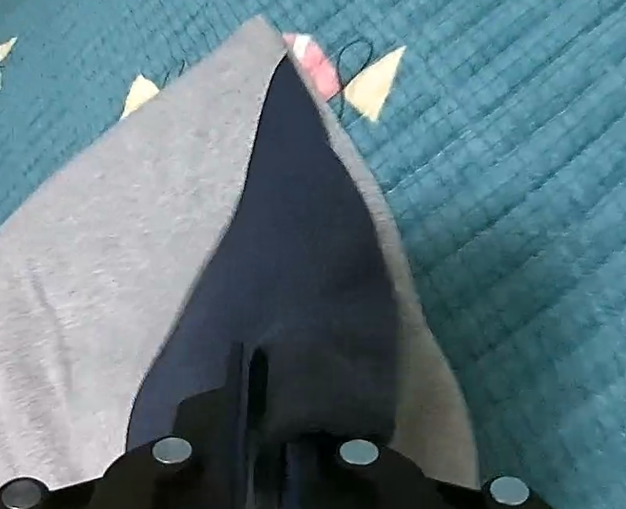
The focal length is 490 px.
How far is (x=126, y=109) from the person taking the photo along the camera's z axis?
0.27 meters

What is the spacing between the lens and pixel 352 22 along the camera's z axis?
22.0cm

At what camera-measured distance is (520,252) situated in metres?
0.17

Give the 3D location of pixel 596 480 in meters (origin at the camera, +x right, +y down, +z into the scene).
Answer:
(0.110, 0.085, 0.146)

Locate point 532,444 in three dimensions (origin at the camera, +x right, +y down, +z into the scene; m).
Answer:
(0.084, 0.071, 0.160)

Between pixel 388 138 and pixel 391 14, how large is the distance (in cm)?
6.6

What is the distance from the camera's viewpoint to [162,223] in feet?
0.77

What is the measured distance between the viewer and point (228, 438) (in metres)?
0.09

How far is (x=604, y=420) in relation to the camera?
0.15m

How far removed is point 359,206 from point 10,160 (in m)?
0.29

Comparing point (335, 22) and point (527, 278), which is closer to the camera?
point (527, 278)

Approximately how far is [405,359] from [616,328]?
8.4cm

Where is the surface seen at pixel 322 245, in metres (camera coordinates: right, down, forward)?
(0.004, -0.004, 0.193)

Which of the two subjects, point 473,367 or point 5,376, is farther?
point 5,376

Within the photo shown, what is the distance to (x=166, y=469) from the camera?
0.07 meters

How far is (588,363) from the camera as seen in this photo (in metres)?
0.16

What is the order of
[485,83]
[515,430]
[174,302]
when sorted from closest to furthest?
[515,430] < [485,83] < [174,302]

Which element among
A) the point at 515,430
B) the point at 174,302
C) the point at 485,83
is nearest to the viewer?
the point at 515,430

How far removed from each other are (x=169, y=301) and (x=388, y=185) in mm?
115

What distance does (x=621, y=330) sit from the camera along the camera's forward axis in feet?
0.51

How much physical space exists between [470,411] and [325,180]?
11.1cm

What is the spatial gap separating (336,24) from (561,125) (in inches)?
4.72
